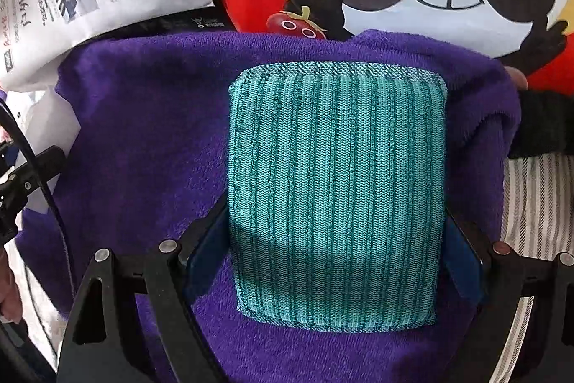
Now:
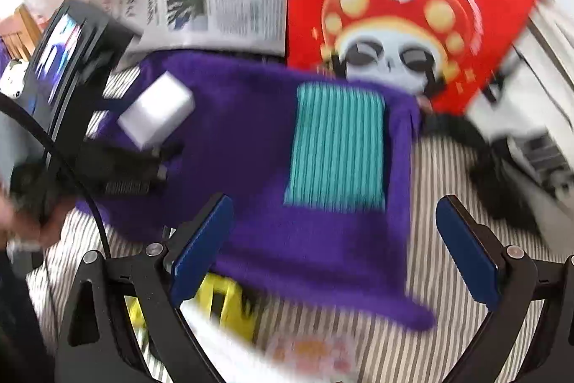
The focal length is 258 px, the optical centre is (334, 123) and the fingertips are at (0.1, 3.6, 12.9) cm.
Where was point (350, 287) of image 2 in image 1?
out of view
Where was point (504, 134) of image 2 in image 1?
out of view
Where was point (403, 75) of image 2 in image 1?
[482, 15]
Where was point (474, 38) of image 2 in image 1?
out of view
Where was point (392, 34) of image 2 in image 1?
out of view
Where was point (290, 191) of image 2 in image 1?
[247, 290]
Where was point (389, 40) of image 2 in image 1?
out of view
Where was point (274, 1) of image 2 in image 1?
out of view
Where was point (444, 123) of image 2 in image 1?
[548, 113]
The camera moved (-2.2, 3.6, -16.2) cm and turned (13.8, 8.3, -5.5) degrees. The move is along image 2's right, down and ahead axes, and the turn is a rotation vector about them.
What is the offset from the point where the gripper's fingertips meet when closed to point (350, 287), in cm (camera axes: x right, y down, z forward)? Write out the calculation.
Match in image 1: out of view, so can't triangulate
Depth by eye ≈ 16.6 cm
Right of the camera ≈ 1.2 cm
Down from the camera ≈ 12.4 cm
Offset = (right, down, depth) - fingertips = (1.2, 12.4, 16.6) - (0.1, 3.6, 12.9) = (1.1, 8.8, 3.7) cm
Would the fingertips close on that exact spot? no
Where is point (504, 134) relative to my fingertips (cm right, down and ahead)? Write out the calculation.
Match in image 1: out of view, so can't triangulate
Depth by eye ≈ 24.1 cm
Right of the camera ≈ 18.8 cm
Down from the camera ≈ 1.3 cm
Offset = (right, down, depth) - fingertips = (18.8, 1.3, 24.1) - (0.1, 3.6, 12.9) = (18.7, -2.3, 11.2) cm
Would the fingertips close on that exact spot? no
